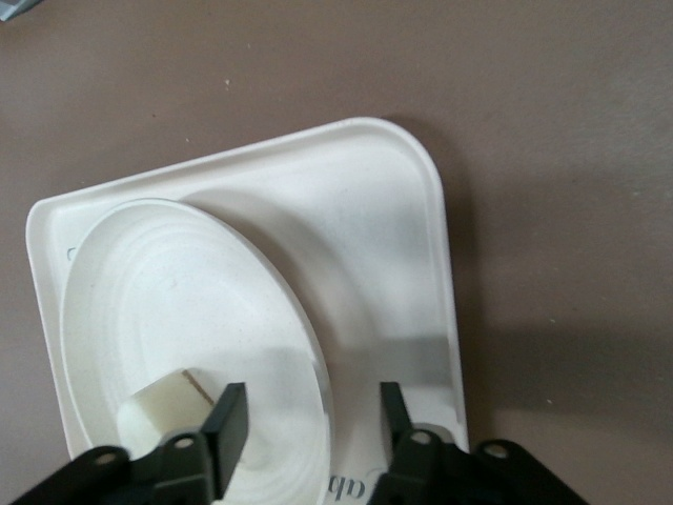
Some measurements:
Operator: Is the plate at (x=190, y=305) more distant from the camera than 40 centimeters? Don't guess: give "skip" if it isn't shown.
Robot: No
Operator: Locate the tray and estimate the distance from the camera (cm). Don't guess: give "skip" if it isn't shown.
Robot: (x=388, y=231), 17.0 centimeters
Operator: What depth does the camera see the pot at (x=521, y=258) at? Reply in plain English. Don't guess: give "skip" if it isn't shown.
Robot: skip
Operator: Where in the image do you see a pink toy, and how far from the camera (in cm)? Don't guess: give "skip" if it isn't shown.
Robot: skip
